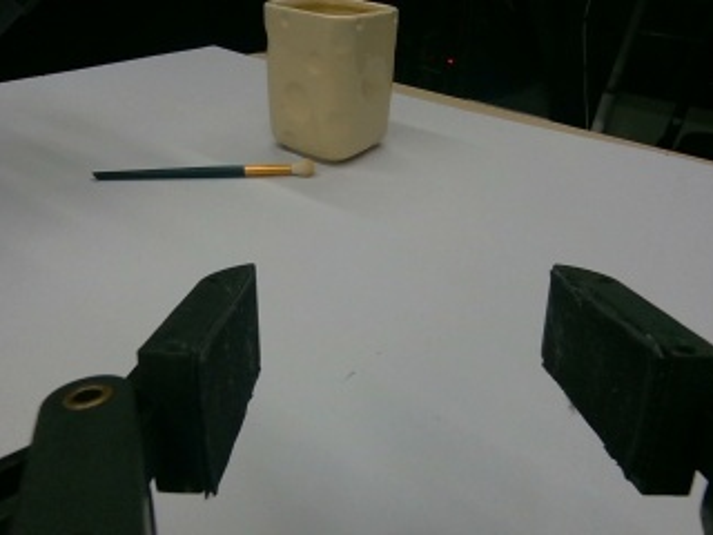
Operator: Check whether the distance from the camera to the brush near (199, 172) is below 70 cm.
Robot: Yes
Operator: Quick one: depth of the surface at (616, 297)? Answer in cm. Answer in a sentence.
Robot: The surface at (616, 297) lies at roughly 8.3 cm from the camera.
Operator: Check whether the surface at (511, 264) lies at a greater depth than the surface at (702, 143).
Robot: No
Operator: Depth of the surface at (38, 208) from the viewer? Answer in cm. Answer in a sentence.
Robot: The photo places the surface at (38, 208) at a depth of 31.6 cm.
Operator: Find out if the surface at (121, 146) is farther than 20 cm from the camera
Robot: Yes
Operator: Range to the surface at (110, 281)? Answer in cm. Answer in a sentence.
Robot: Relative to the camera, the surface at (110, 281) sits at a depth of 25.8 cm.
